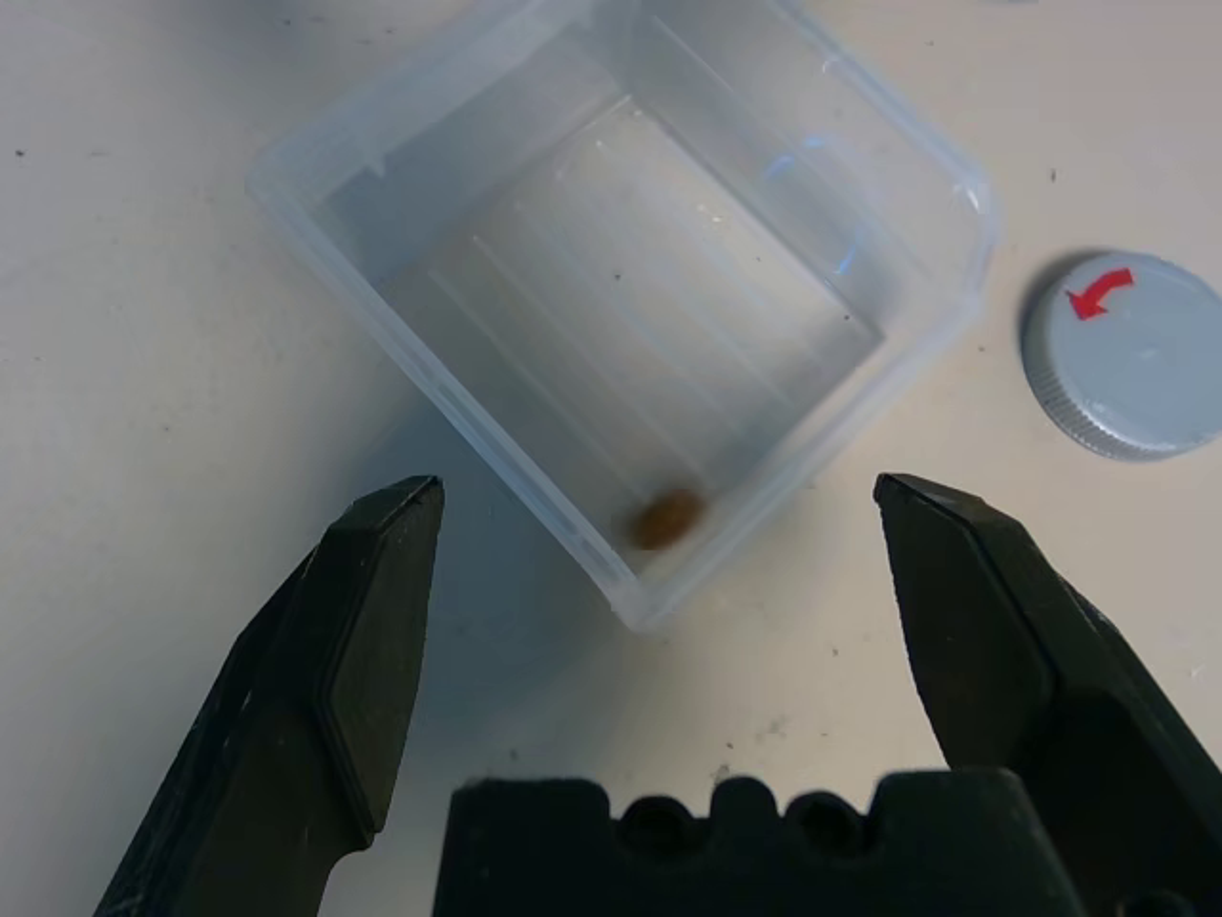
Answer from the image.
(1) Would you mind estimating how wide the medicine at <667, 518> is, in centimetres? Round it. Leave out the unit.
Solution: 1
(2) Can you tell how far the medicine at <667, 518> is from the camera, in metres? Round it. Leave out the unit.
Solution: 0.17
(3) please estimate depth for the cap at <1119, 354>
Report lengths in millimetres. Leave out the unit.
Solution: 171
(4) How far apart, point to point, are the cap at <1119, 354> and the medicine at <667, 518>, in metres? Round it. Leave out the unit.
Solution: 0.11
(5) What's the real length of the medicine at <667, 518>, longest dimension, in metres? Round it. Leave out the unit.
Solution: 0.02
